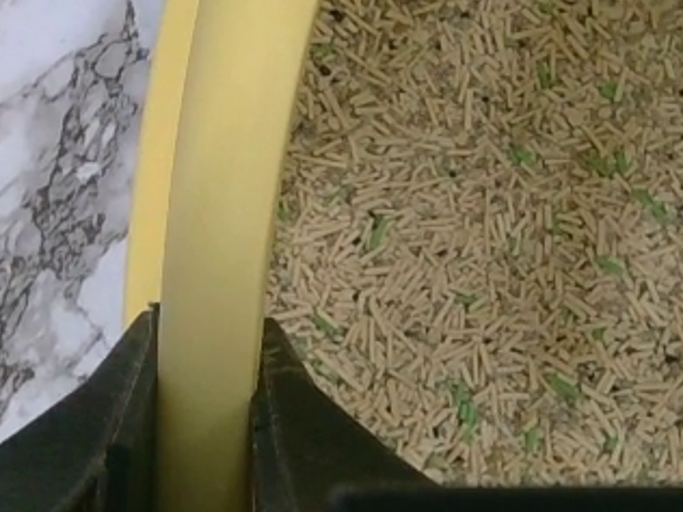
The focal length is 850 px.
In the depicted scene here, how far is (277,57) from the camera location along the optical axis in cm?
11.1

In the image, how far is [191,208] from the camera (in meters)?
0.114

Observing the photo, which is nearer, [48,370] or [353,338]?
[353,338]

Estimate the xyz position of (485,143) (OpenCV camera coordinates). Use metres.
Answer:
(0.040, -0.032, 0.242)

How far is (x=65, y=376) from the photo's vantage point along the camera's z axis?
26.3 centimetres

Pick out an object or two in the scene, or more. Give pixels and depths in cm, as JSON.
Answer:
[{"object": "litter", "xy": [547, 132], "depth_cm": 24.5}]

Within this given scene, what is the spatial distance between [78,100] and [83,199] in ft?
0.103

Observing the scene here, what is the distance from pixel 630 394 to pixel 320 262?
0.306 ft

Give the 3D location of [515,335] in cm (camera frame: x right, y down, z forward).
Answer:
(4.7, 2.2, 23.9)

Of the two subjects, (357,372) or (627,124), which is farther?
(627,124)

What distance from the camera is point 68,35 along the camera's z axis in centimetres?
25.7

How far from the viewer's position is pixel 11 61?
0.258 metres

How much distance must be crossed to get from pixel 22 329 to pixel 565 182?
0.171 m

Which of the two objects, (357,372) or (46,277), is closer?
(357,372)

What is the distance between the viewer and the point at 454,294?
0.775ft

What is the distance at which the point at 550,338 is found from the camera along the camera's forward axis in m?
0.241

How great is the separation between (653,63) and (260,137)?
0.174m

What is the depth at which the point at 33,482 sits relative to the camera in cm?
7.6
